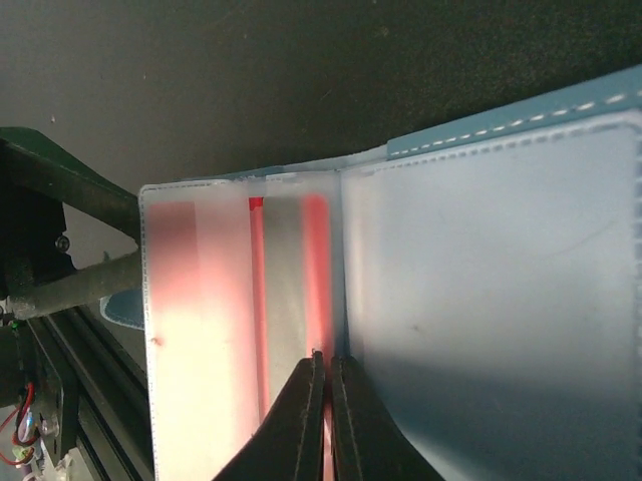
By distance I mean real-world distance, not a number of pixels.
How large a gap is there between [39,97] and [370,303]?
0.35 m

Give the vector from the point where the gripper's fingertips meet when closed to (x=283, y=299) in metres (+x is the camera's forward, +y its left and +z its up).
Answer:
(0.004, 0.011, 0.019)

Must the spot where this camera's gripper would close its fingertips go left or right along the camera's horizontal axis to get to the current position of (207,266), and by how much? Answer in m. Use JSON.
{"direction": "left", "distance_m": 0.033}

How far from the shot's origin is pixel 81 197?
11.9cm

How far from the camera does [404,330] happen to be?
0.09 m

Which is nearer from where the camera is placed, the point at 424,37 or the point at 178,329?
the point at 424,37

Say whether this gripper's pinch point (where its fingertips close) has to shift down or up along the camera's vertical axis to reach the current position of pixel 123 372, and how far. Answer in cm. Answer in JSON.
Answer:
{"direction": "down", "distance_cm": 4.1}

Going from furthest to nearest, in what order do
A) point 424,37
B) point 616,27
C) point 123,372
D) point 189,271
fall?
point 123,372 → point 189,271 → point 424,37 → point 616,27

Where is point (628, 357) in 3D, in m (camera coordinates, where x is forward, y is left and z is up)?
(0.061, -0.049, -0.018)

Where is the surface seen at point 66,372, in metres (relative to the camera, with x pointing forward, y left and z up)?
(0.261, 0.168, -0.088)

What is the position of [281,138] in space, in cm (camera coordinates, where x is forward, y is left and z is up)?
(11.8, 1.1, 3.1)

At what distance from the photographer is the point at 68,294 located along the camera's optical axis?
0.430ft

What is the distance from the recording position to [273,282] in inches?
3.96

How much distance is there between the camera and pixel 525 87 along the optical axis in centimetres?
7.2

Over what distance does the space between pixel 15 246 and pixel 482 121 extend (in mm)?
146

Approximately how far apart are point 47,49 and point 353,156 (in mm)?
319

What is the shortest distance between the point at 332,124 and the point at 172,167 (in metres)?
0.09

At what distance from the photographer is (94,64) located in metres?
0.23

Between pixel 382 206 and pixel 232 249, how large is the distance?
42mm

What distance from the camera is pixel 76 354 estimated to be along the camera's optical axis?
0.26 metres

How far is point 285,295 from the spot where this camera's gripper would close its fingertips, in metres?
0.02

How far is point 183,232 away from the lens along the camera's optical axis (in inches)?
4.32

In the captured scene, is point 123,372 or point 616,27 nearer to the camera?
point 616,27

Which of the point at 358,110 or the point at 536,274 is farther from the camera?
the point at 358,110

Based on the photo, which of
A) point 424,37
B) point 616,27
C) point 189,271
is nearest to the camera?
point 616,27

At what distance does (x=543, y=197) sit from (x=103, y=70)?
0.767 ft

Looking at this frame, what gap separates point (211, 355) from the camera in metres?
0.11
